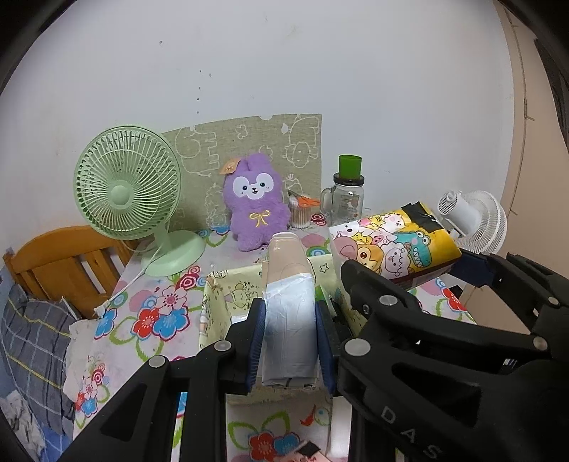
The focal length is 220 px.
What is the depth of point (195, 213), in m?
0.560
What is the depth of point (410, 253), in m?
0.107
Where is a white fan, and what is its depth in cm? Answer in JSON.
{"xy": [473, 207], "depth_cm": 54.4}
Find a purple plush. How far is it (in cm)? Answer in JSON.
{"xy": [251, 189], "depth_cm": 46.3}
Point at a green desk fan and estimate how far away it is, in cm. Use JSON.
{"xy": [127, 185], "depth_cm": 27.1}
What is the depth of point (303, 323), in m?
0.102
